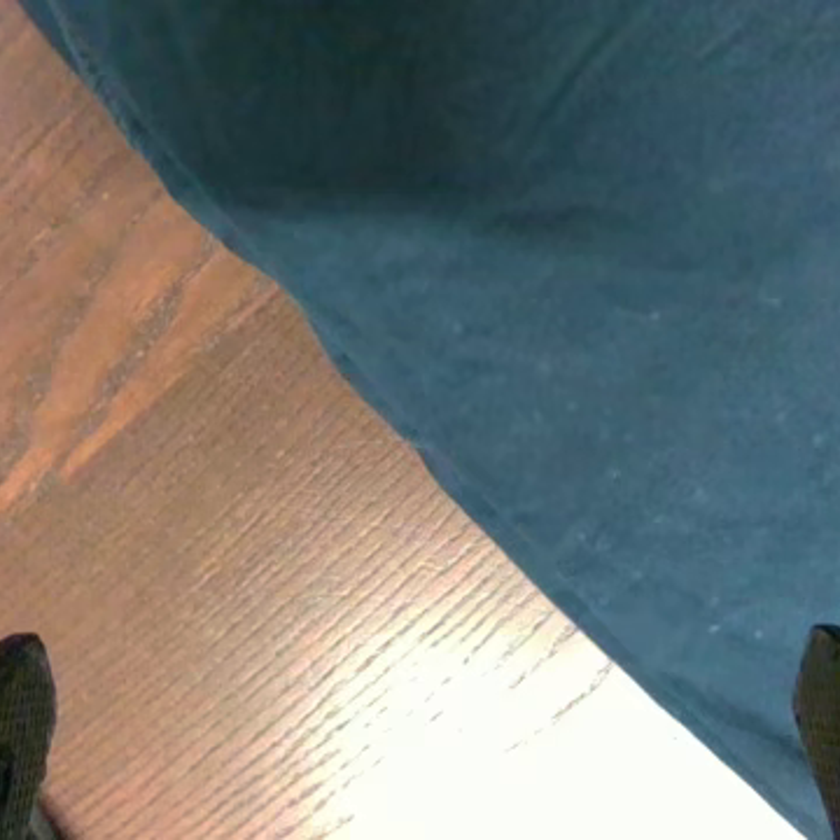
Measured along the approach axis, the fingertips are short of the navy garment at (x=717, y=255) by 150 millimeters.
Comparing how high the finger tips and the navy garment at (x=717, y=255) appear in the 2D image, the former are lower.
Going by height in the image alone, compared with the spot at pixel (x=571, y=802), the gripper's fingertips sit higher.
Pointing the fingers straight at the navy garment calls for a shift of 87 millimeters to the right and 22 millimeters up.
